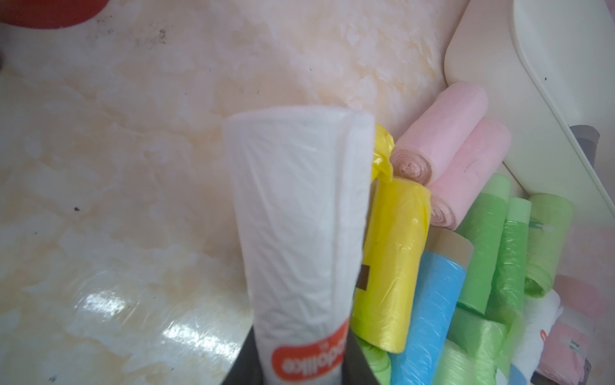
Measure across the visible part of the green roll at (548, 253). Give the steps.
True span ≈ 12.7 cm
Endpoints: (546, 292), (552, 194)
Apparent span = √((552 − 546)² + (292 − 194)²) = 98 px
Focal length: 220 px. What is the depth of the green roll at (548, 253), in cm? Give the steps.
Distance = focal length × true span ÷ apparent span = 220 × 12.7 ÷ 98 = 28.5 cm
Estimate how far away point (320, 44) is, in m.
0.207
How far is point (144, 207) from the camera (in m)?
0.145
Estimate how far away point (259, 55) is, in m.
0.183
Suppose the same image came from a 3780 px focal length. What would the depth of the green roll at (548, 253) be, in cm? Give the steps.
Distance = focal length × true span ÷ apparent span = 3780 × 12.7 ÷ 98 = 489.9 cm
